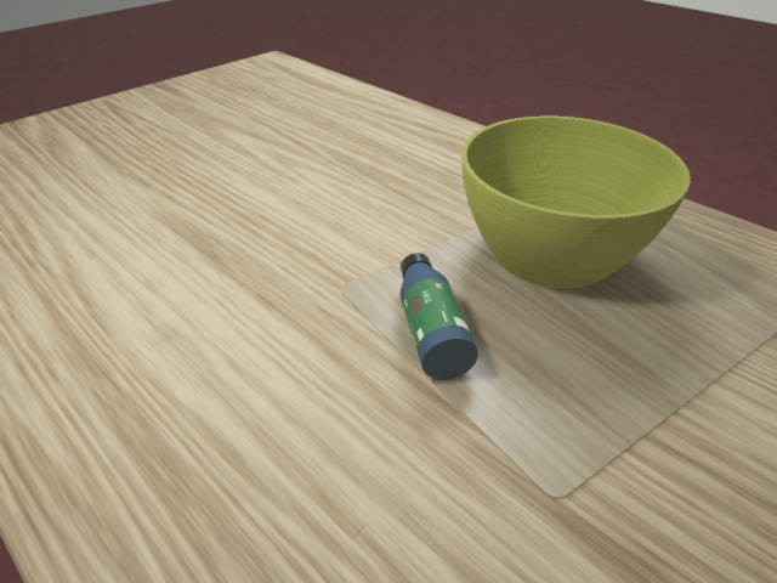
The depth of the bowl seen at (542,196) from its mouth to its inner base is 103 mm.
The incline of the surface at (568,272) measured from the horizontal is 63 deg.
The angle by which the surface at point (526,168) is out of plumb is 22 deg.
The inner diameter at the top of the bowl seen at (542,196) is 199 mm.
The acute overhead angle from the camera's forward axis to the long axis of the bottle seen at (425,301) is 11 deg.
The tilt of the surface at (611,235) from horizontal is 80 deg.
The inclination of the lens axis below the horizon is 39 deg.
